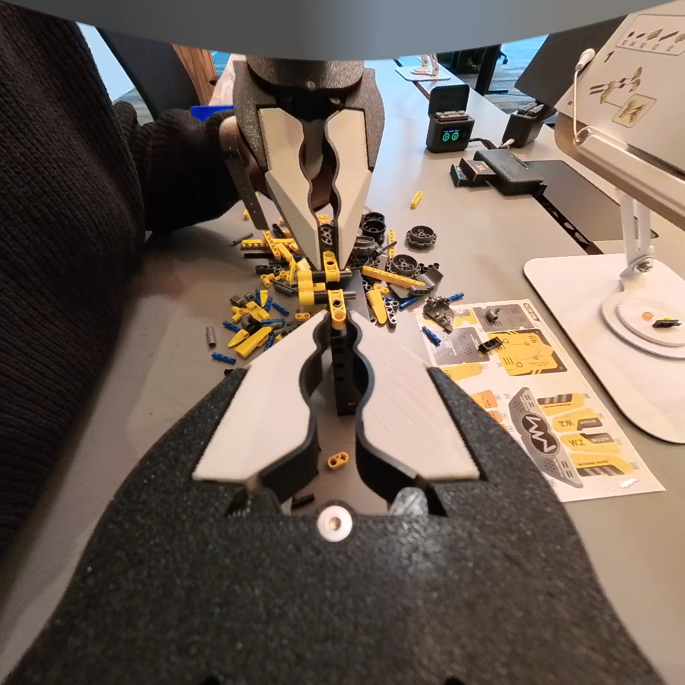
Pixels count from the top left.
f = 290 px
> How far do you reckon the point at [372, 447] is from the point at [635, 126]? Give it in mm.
295 mm
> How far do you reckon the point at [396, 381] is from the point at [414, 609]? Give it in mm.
56 mm
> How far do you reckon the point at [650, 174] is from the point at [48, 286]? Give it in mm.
410 mm
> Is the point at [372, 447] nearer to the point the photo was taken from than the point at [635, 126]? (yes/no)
yes
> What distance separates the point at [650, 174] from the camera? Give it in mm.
186 mm
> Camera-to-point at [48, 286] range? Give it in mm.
200 mm
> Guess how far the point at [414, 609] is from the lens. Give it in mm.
42 mm
